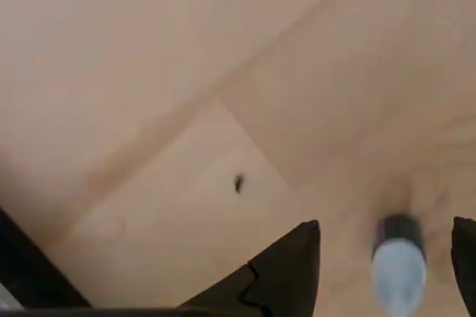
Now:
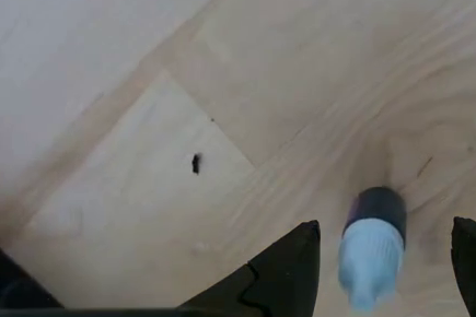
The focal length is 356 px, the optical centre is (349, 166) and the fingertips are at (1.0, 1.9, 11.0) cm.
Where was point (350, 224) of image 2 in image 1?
[379, 244]
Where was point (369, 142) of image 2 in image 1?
[393, 175]
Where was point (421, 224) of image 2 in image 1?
[436, 248]
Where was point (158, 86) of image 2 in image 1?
[211, 115]
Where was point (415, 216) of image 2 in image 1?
[431, 241]
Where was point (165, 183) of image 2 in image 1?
[207, 198]
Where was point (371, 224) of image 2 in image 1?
[400, 244]
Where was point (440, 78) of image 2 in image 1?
[457, 125]
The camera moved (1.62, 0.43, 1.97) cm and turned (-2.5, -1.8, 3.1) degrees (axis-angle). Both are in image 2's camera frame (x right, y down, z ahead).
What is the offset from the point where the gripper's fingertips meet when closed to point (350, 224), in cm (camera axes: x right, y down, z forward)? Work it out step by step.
In image 1: (379, 244)
Lens distortion: small
Corrected for the turn = (379, 244) rotated by (2.5, 1.8, -3.1) degrees = (394, 226)
Disparity in x = 394 − 350 = 44 px
Pixels from centre = 394 − 349 = 45 px
Depth = (focal length × move right − pixels from centre × move ahead) ÷ disparity = (356 × 1.62 − 45 × 1.97) ÷ 44 = (576.72 − 88.65) ÷ 44 = 488.07 ÷ 44 = 11.1 cm
Right of the camera = (x − centre x) × depth ÷ focal length = (350 − 349) × 11.1 ÷ 356 = 0.0 cm
Down from the camera = (y − centre y) × depth ÷ focal length = (224 − 166) × 11.1 ÷ 356 = 1.8 cm
Offset = (right, down, depth) − fingertips = (0.0, 1.8, 11.1) − (1.0, 1.9, 11.0) = (-1.0, -0.1, 0.1) cm
If I closed now, would that point be between the fingertips? yes
